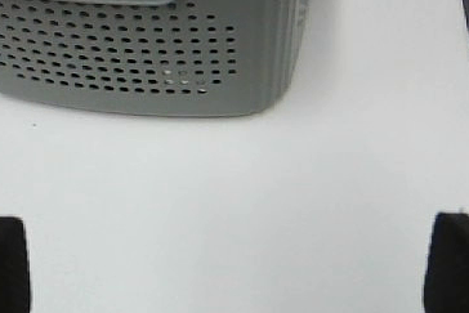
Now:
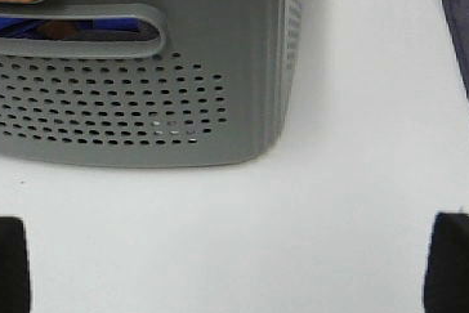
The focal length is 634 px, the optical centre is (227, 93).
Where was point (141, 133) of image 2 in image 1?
[151, 81]
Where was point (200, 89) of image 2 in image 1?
[212, 40]
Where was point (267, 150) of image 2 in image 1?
[274, 103]
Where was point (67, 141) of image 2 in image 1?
[79, 86]
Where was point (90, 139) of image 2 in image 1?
[102, 85]
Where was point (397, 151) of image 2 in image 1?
[401, 110]
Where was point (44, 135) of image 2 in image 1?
[57, 79]
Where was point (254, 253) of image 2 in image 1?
[257, 201]
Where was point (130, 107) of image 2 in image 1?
[143, 55]
